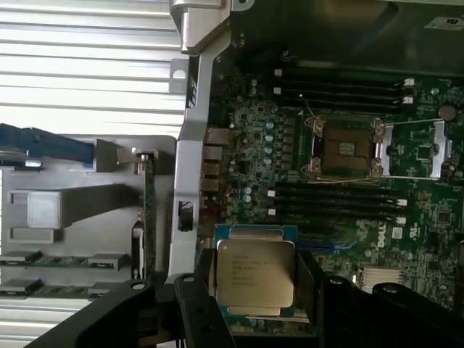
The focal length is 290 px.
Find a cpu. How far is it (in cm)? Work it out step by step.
Position in the image: (256, 274)
Opposite edges: (255, 225), (255, 315)
Span in pixels = 315 - 225 = 90 px
Physical span: about 4.3 cm
Depth = focal length * physical span / span in pixels = 290 * 4.3 / 90 = 13.9 cm
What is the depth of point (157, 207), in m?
0.354
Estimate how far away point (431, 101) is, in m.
0.336
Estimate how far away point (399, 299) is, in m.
0.087
